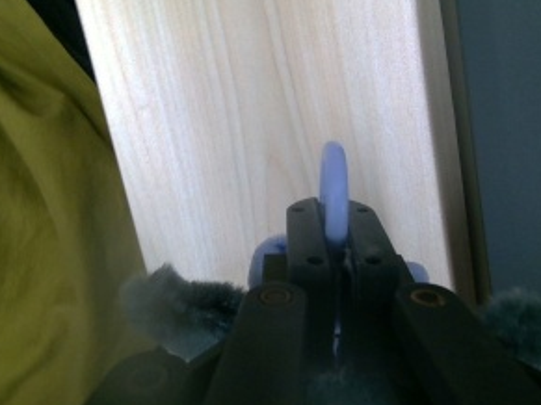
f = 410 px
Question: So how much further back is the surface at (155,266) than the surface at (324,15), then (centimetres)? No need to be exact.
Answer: 4 centimeters

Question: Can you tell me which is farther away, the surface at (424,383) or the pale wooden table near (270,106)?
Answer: the pale wooden table near (270,106)

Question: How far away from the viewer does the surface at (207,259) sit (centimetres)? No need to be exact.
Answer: 19 centimeters

